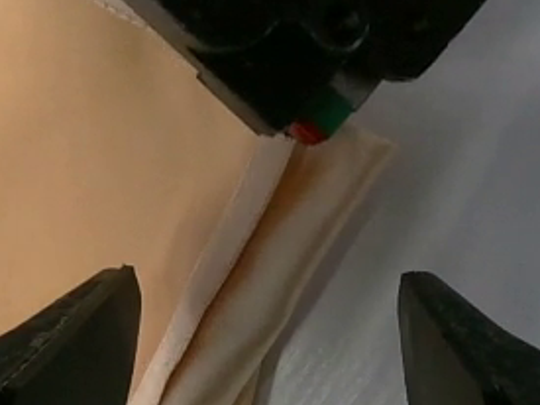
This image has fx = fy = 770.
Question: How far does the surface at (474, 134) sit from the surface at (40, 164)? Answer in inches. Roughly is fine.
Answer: 4 inches.

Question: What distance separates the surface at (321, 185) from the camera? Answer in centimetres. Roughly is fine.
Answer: 16 centimetres.

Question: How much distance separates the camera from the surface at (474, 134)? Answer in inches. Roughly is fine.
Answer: 7 inches.

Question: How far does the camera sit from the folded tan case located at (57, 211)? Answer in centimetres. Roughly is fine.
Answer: 17 centimetres.

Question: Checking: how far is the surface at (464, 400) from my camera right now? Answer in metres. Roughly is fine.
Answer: 0.09 metres.

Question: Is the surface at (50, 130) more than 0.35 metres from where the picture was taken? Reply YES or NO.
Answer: NO.

